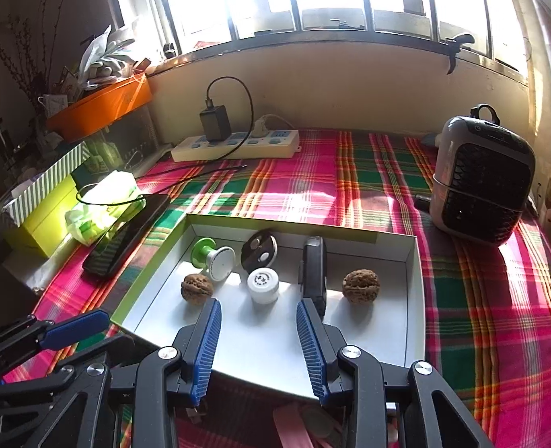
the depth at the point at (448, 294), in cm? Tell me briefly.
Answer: About 18.2 cm from the camera.
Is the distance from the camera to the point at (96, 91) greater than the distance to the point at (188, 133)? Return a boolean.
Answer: false
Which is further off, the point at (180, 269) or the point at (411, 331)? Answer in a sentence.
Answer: That's the point at (180, 269).
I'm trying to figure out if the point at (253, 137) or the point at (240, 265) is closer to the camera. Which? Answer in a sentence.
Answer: Pretty sure it's the point at (240, 265).
